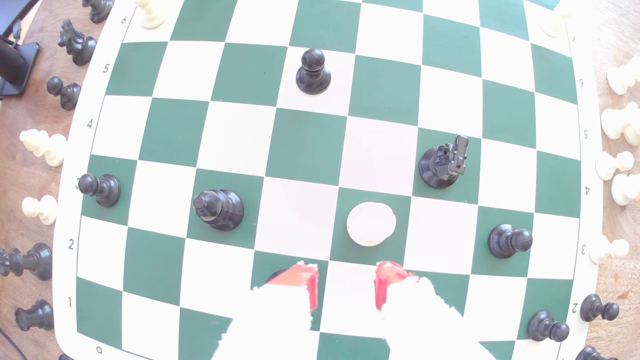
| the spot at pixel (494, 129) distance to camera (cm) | 20.4 |
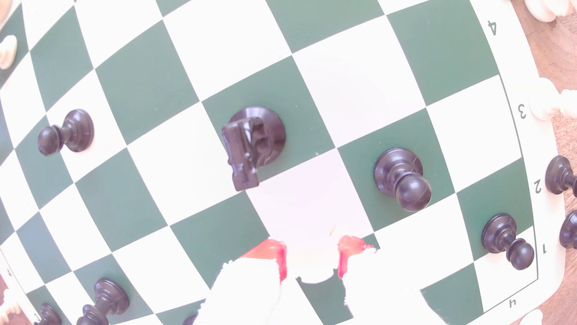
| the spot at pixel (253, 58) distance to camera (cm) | 12.3 |
